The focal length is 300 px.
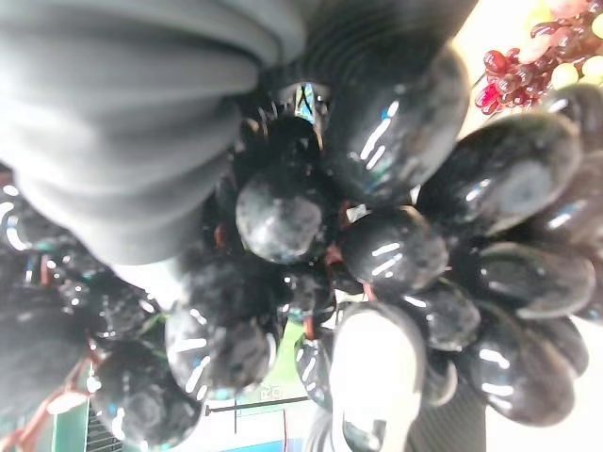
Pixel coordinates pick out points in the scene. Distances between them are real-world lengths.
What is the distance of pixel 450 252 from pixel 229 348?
2.56 inches

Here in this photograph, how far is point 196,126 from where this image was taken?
56 mm

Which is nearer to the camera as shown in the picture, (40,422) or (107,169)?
(107,169)

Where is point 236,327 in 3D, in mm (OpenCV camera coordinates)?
(-12, 21, 72)

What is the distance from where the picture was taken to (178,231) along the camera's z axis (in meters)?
0.07

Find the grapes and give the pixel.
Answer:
[395, 245]

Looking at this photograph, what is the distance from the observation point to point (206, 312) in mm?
71

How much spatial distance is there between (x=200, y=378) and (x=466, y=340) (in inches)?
2.58

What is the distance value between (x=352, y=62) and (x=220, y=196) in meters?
0.04

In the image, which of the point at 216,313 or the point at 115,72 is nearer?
the point at 115,72

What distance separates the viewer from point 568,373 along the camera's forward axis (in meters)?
0.07

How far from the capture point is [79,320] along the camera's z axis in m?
0.09

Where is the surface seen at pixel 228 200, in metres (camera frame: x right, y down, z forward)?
(-0.016, -0.011, 0.084)

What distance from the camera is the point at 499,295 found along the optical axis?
7.8 centimetres

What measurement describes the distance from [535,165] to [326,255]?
54mm

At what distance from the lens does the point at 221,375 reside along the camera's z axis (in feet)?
0.24

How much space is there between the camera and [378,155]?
2.62 inches

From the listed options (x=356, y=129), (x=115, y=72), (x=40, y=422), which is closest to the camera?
(x=115, y=72)
